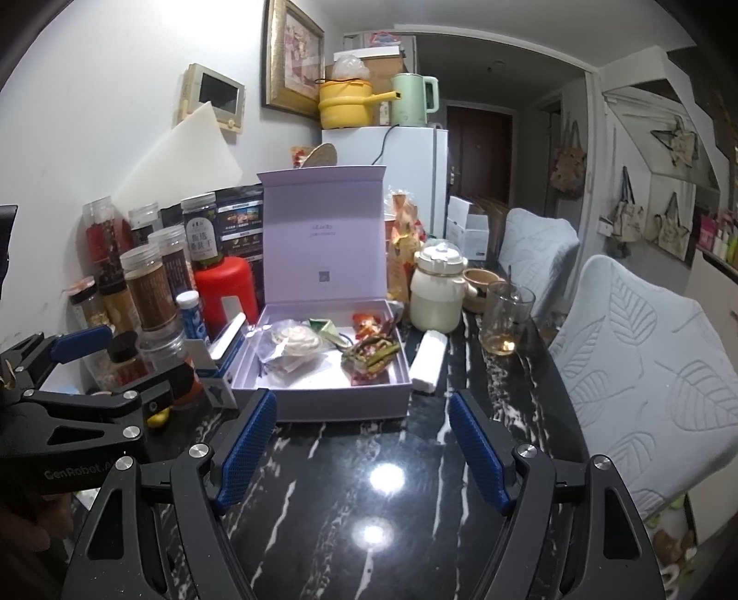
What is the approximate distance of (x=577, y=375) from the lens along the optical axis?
39.0cm

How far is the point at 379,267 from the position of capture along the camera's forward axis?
49.8 centimetres

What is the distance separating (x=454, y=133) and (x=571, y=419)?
3.88 meters

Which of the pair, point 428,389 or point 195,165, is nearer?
point 428,389

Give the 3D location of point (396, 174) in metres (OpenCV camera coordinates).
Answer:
(0.132, -0.549, 1.013)

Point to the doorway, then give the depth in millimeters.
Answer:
(479,139), 3012 millimeters

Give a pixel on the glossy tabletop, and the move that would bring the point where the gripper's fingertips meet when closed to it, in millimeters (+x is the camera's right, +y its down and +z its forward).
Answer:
[323, 485], offset (-44, 145, 132)

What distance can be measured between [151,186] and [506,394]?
70.8cm

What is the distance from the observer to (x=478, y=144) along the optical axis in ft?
10.02

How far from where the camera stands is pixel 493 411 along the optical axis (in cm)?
34.4

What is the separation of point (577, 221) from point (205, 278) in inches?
89.51

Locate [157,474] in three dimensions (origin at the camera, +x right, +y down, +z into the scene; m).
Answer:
(-0.069, 0.053, 0.065)

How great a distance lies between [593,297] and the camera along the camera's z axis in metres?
0.38

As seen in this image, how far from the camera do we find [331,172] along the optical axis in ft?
1.46

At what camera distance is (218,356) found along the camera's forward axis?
316 millimetres

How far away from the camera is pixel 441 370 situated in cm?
42.2

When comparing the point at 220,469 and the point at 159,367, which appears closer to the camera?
the point at 220,469

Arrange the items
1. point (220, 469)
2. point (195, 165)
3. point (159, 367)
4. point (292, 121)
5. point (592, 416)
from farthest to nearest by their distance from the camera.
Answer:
point (292, 121)
point (195, 165)
point (592, 416)
point (159, 367)
point (220, 469)

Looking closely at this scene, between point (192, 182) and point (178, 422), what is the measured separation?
48.0 cm
